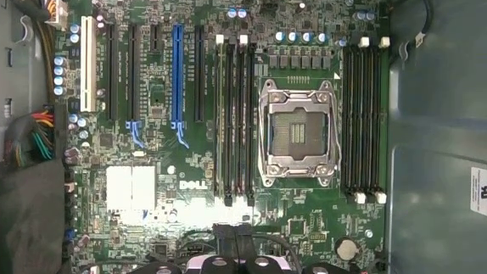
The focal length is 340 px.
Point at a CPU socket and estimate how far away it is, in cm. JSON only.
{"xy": [298, 139], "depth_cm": 32.5}
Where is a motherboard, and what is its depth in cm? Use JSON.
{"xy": [226, 103], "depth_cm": 32.2}
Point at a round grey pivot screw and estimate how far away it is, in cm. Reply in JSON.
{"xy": [318, 271], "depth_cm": 9.4}
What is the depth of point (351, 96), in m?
0.328
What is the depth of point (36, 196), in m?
0.244
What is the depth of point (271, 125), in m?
0.323
